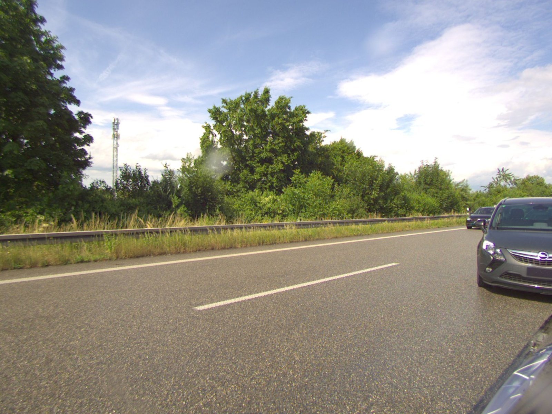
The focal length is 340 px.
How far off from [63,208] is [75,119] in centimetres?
437

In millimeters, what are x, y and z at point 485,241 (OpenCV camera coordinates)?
(3666, 588, 6348)

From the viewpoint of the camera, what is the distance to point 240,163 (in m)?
25.2

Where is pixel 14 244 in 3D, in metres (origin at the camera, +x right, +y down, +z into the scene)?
(-6.29, 0.86, 7.80)

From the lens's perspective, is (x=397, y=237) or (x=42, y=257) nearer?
(x=42, y=257)

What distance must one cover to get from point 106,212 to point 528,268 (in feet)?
38.9

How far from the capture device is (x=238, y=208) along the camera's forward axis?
18.0m

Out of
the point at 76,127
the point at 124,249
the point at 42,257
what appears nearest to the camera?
the point at 42,257

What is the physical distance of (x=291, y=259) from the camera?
931 centimetres

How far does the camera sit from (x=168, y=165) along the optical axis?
53.9ft

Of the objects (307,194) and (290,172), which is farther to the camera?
(290,172)

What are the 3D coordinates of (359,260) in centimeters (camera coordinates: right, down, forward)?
(215, 134, 912)

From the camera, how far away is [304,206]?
20571 millimetres

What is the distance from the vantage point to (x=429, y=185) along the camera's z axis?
34.4 m

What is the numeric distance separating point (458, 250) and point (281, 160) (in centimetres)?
1385

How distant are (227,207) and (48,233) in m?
7.94

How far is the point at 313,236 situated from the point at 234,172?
41.5 ft

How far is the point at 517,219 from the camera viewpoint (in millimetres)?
7856

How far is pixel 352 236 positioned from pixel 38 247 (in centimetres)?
1249

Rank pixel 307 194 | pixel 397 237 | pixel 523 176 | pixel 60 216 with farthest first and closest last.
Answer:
pixel 523 176
pixel 307 194
pixel 397 237
pixel 60 216

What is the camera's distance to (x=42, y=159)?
37.0 ft

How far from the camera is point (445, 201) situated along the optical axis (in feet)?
111

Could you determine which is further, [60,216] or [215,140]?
[215,140]
